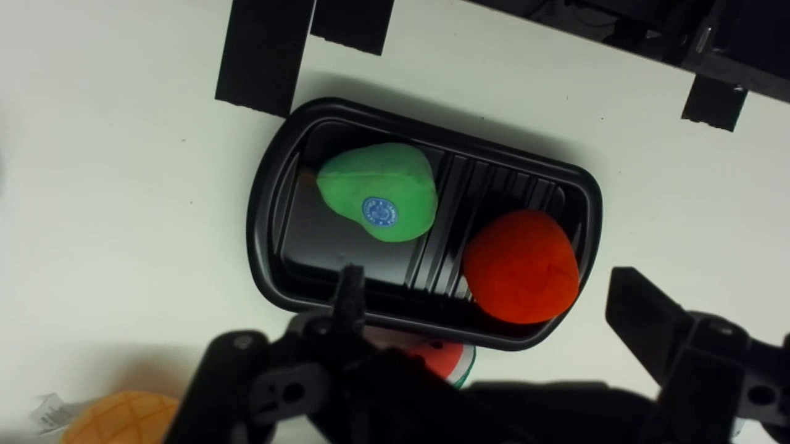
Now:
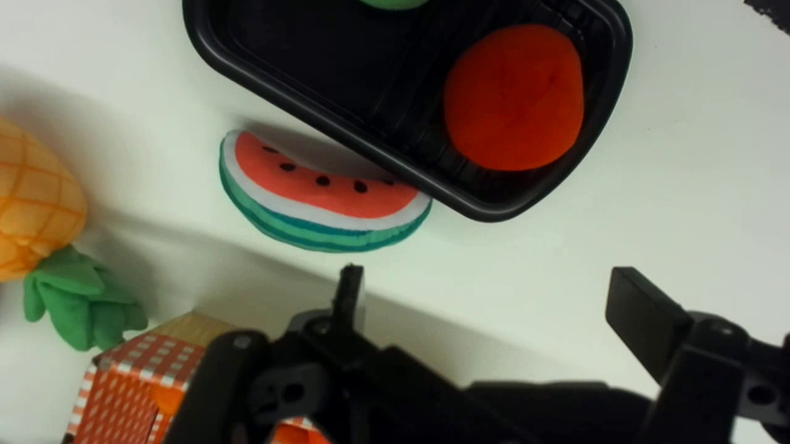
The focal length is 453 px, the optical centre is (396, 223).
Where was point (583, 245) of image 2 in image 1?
[603, 333]
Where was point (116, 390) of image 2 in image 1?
out of view
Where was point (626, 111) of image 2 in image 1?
[610, 228]
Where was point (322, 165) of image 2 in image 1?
[381, 339]
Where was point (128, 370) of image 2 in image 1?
out of view
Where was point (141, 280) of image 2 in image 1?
out of view
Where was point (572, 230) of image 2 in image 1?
[591, 325]
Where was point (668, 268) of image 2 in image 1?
hidden
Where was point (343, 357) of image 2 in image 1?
on the gripper
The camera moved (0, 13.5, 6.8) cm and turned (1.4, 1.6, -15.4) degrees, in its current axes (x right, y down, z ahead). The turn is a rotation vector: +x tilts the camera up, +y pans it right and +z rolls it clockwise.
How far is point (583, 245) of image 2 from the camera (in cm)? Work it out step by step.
Same point in image 1: (603, 333)
Lens distortion: small
With the camera's turn undone = (603, 333) rotated by (-1.4, -1.6, 15.4) degrees = (552, 393)
Parallax in y = 393 − 245 = 148 px
Pixels from centre = 393 − 223 = 170 px
Depth = (focal length × move down − pixels from centre × move ahead) / parallax = (453 × 13.5 − 170 × 6.8) / 148 = (6115.5 − 1156) / 148 = 4959.5 / 148 = 33.5 cm
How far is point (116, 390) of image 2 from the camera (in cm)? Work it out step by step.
Same point in image 1: out of view, so can't triangulate
Estimated depth ≈ 25.2 cm
